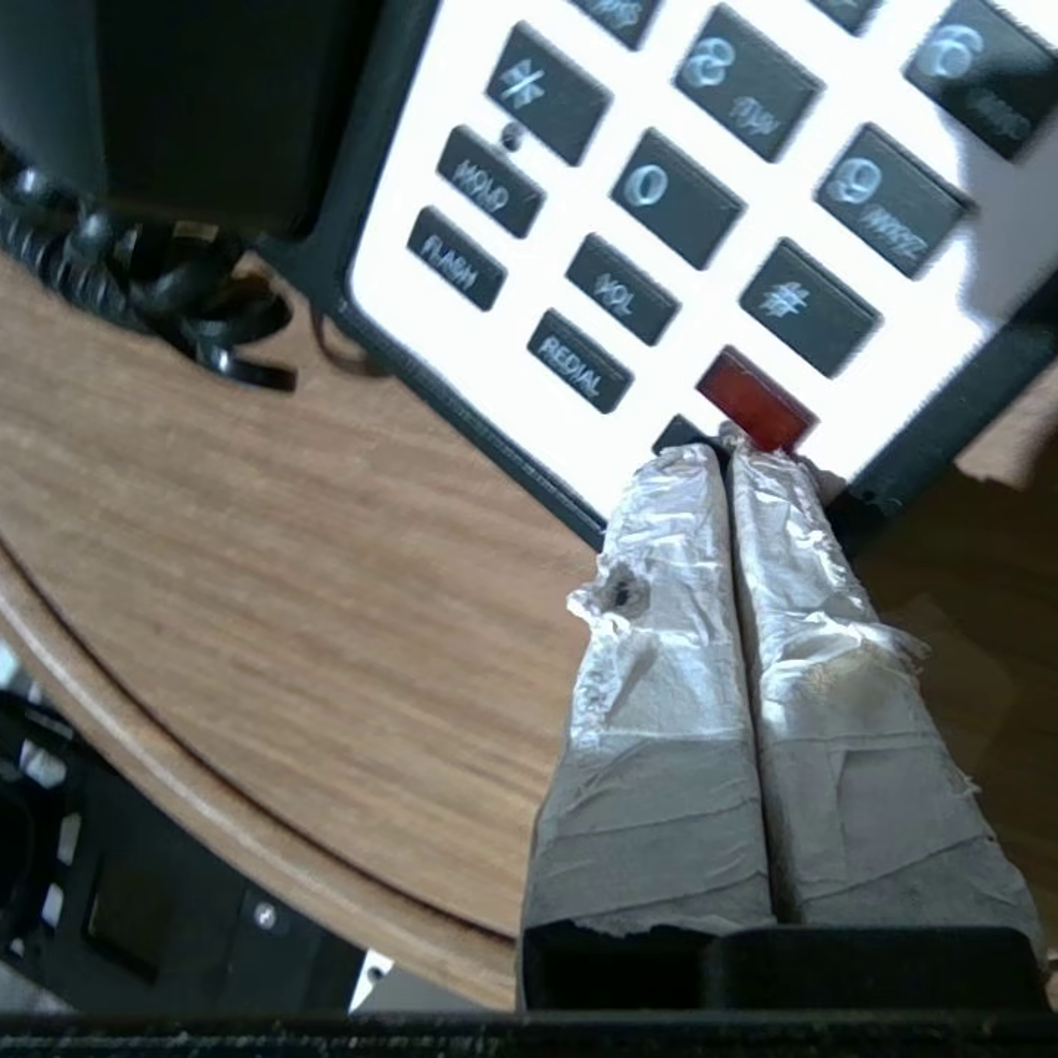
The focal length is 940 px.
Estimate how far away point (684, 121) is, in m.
0.106
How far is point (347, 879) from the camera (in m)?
0.237
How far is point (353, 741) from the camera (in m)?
0.221
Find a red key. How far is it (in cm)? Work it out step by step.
Pixel: (754, 401)
Edge pixels: (709, 368), (800, 443)
Size in pixels = √((800 − 709)² + (443 − 368)²) = 118 px
Physical size ≈ 1.5 cm
Depth = focal length × physical size ÷ size in pixels = 940 × 1.5 ÷ 118 = 11.9 cm
